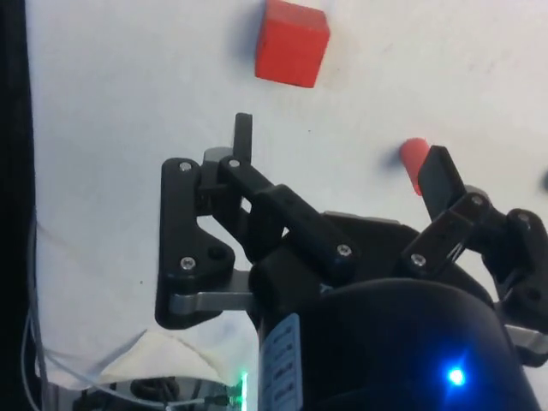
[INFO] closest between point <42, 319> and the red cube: The red cube.
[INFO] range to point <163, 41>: 459 millimetres.
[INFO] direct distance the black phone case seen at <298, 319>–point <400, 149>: Not in view.
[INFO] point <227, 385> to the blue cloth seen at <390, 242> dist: Not in view.
